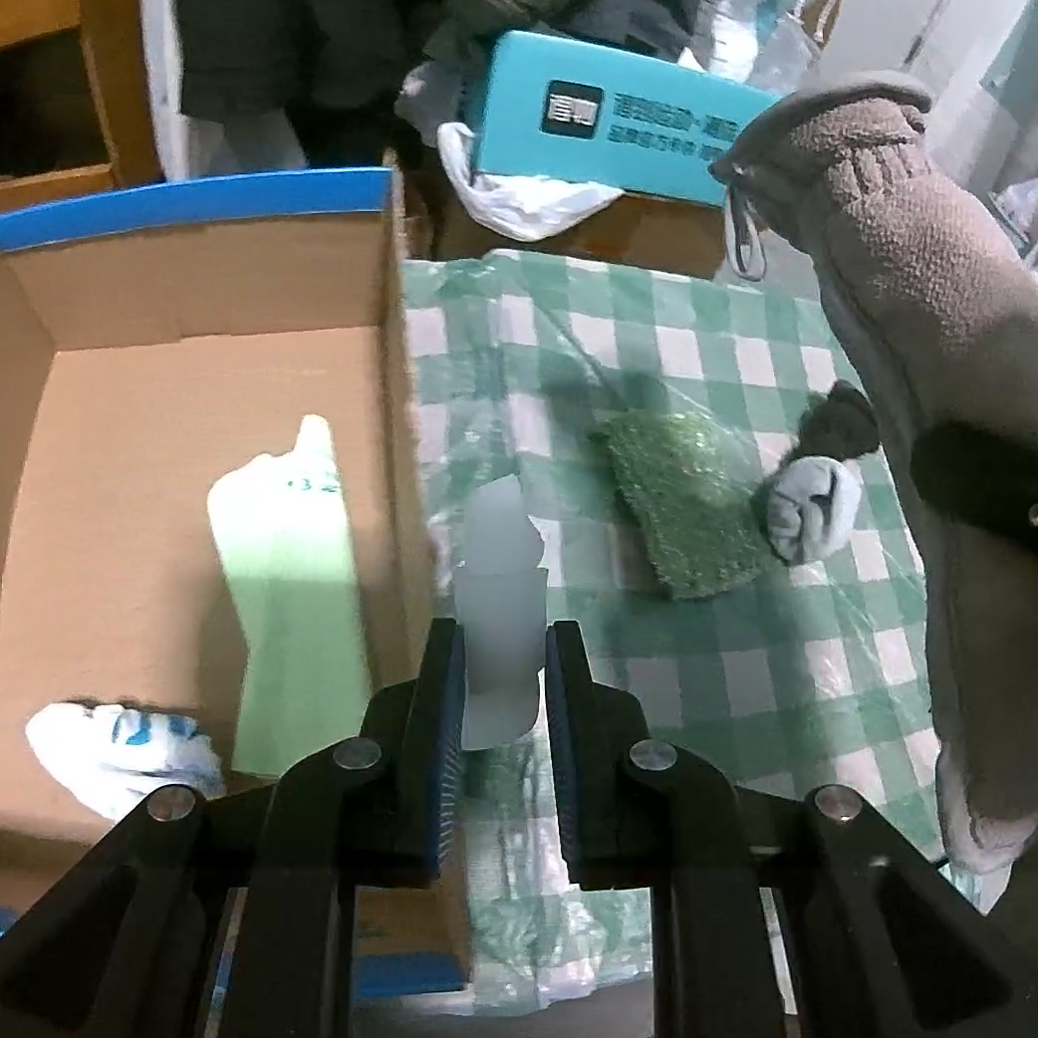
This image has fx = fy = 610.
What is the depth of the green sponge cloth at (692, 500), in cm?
33.9
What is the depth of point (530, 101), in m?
0.453
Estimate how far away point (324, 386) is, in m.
0.318
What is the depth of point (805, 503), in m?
0.310
